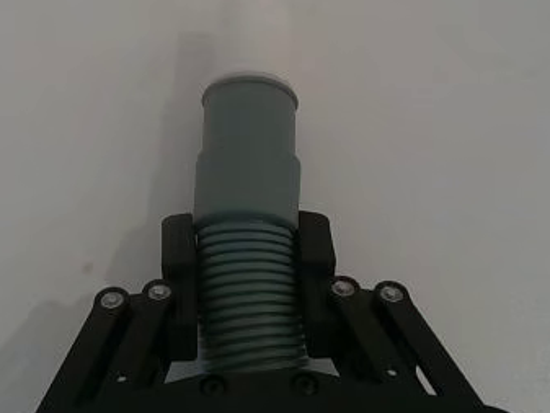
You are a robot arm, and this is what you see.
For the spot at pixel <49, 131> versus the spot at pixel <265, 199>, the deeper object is the spot at pixel <49, 131>.
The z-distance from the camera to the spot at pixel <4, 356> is 0.177 m.
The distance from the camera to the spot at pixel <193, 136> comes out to 0.209 m.
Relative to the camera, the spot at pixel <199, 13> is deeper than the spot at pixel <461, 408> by 0.106 m.
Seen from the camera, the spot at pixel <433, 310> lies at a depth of 0.180 m.
